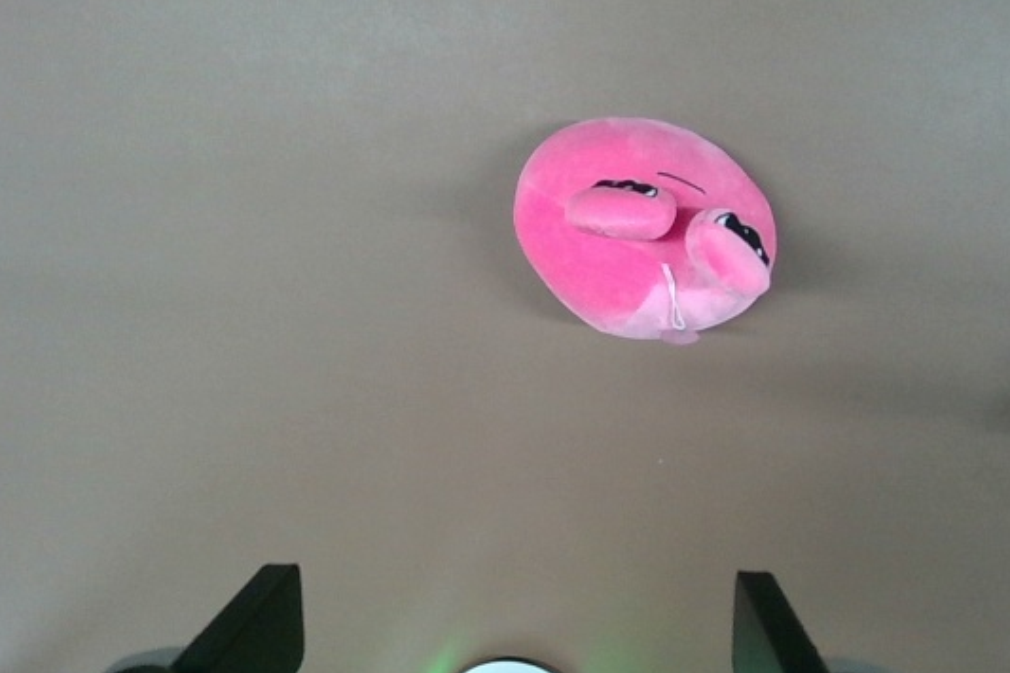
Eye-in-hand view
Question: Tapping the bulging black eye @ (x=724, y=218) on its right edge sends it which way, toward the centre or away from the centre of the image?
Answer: Toward the centre.

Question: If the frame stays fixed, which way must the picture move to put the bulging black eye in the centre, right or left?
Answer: Left.

